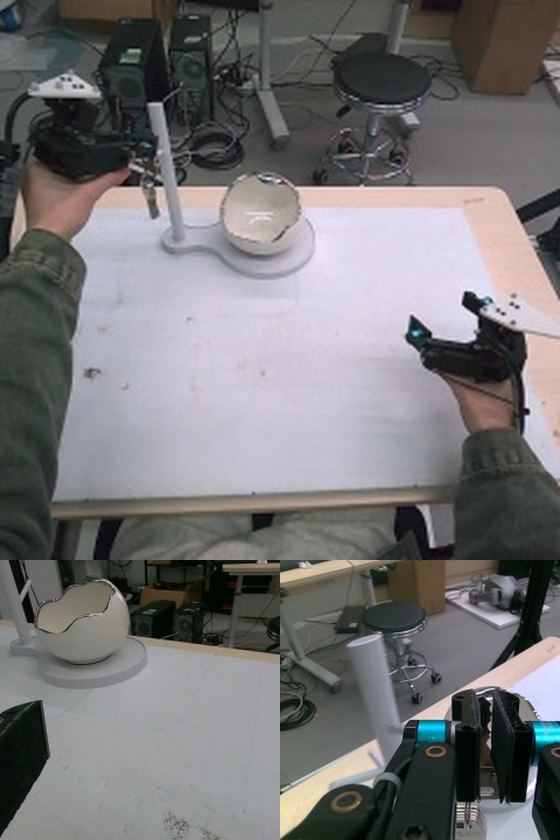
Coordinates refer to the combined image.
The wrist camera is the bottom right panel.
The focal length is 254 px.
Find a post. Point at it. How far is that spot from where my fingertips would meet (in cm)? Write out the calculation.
Where the fingertips would meet: at (480, 716), depth ≈ 11.4 cm
Post: at (377, 694), depth ≈ 16.0 cm
Ahead = object depth − fingertip depth = 16.0 − 11.4 = 4.6 cm
Right of the fingertips ≈ -6.1 cm
Down from the fingertips ≈ -1.1 cm
Distance = √(ahead² + right² + down²) = √(4.6² + (-6.1)² + (-1.1)²) = 7.7 cm
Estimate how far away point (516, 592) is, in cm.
217.6
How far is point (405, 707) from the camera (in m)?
1.370
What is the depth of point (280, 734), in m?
1.212
